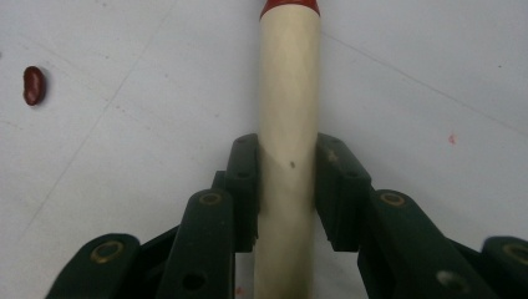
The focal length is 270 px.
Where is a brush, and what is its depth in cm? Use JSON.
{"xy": [288, 106], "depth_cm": 8.5}
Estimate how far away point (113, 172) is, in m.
0.111
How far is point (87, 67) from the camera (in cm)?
11.7
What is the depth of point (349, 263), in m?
0.108
